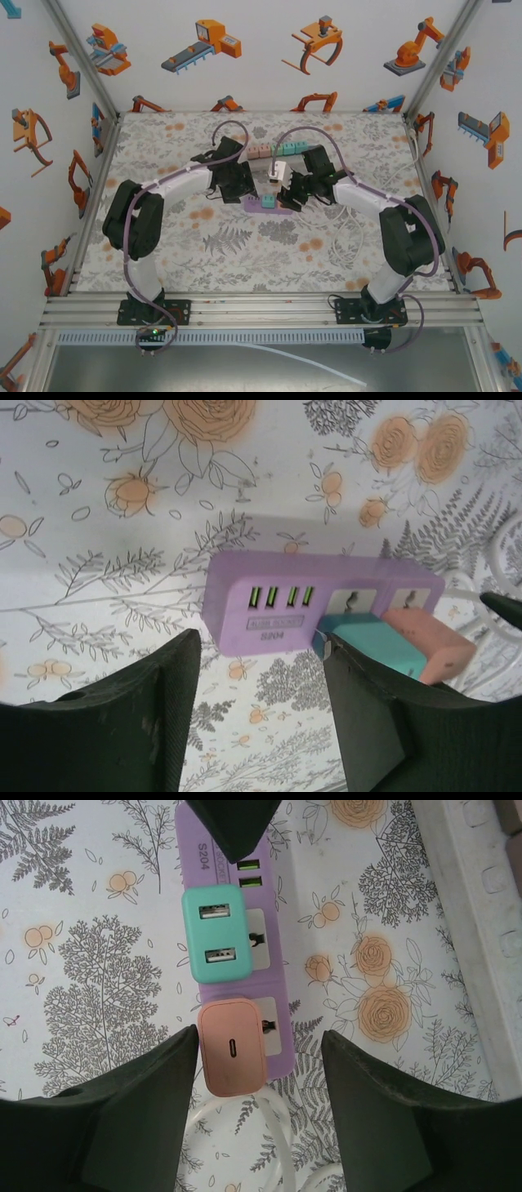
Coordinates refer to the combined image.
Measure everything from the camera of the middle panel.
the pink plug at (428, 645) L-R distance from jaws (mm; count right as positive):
93
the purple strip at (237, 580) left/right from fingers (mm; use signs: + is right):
-11
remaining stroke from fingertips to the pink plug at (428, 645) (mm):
12
